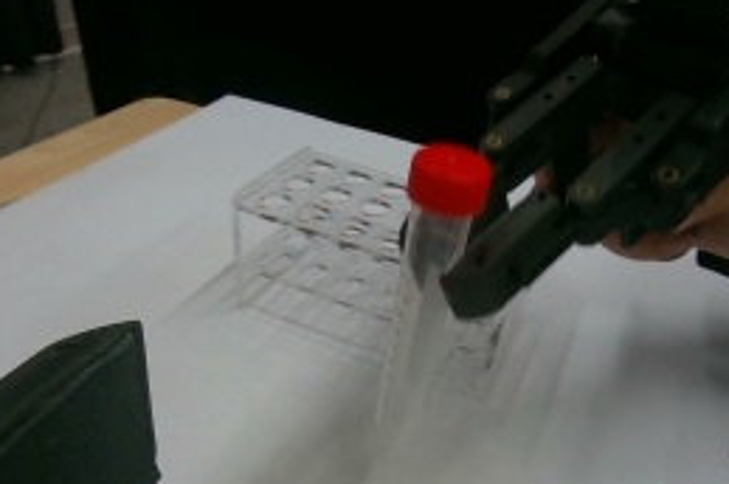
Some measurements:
Would the cap make it through a 0.01 m-wide passage? Answer in JSON.
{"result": false}
